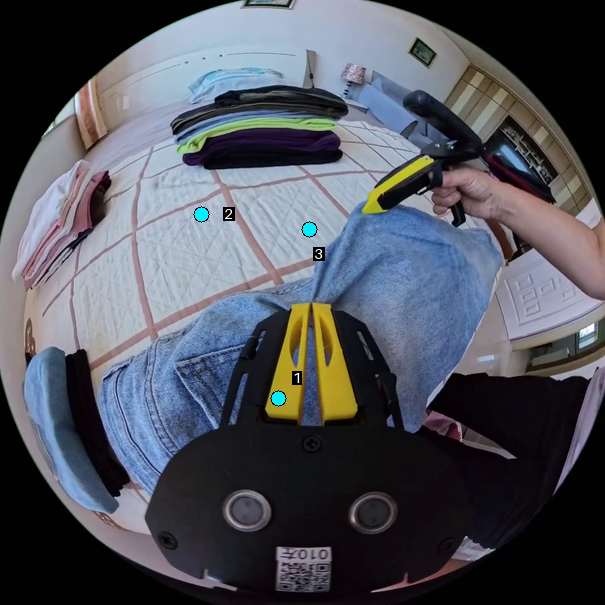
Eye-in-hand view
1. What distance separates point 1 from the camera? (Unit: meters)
0.067 metres
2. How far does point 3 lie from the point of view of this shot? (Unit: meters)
0.273 metres
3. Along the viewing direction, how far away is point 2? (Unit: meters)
0.244 metres
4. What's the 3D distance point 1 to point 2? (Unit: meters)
0.309 metres
